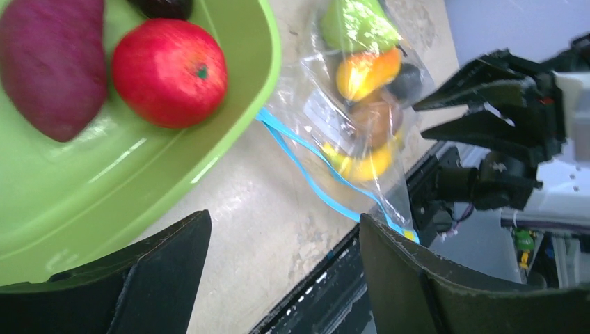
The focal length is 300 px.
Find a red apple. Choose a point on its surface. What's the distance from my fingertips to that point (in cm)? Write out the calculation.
Where the fingertips would meet: at (284, 218), depth ≈ 14.8 cm
Red apple: at (168, 60), depth ≈ 18.6 cm
Ahead = object depth - fingertip depth = 18.6 - 14.8 = 3.8 cm
Right of the fingertips ≈ -7.4 cm
Down from the fingertips ≈ -9.1 cm
Distance = sqrt(ahead^2 + right^2 + down^2) = sqrt(3.8^2 + (-7.4)^2 + (-9.1)^2) = 12.3 cm
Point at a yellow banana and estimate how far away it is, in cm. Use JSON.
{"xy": [359, 170], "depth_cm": 38.5}
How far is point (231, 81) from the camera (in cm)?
25.6
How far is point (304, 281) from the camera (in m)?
0.35
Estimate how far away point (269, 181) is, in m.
0.32
